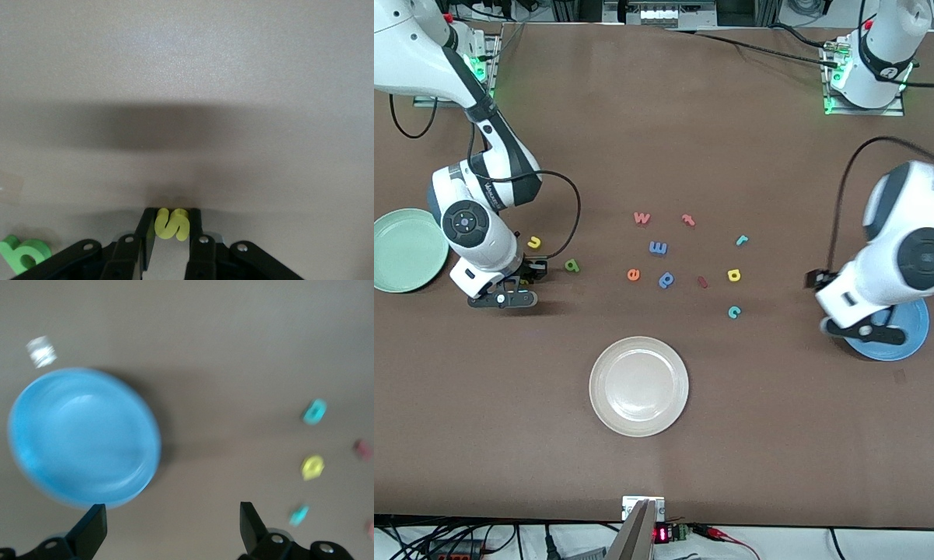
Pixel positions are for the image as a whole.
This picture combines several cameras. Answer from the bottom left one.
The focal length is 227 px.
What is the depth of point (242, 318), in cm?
26.8
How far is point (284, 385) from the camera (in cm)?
29.0
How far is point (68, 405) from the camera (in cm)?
30.0
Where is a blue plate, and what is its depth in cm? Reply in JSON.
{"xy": [85, 437], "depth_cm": 31.3}
